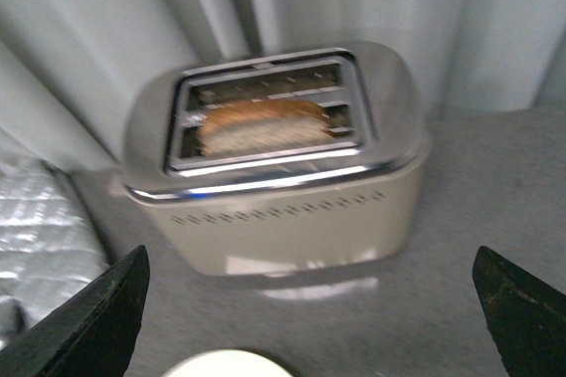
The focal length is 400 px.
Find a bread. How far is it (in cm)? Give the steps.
Pixel: (237, 128)
Edge pixels: (198, 133), (328, 116)
Size in pixels = sqrt((328 - 198)**2 + (133 - 116)**2) = 131 px
Actual size ~ 9.4 cm
Depth = focal length * actual size / size in pixels = 400 * 9.4 / 131 = 28.7 cm
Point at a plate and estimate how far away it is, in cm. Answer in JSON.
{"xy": [217, 376], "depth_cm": 37.7}
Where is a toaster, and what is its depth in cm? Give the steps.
Pixel: (283, 212)
Edge pixels: (125, 189), (430, 140)
Size in pixels = sqrt((430 - 125)**2 + (189 - 140)**2) = 309 px
Actual size ~ 23.5 cm
Depth = focal length * actual size / size in pixels = 400 * 23.5 / 309 = 30.4 cm
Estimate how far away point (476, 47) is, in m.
0.478
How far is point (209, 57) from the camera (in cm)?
45.1
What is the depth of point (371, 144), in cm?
29.0
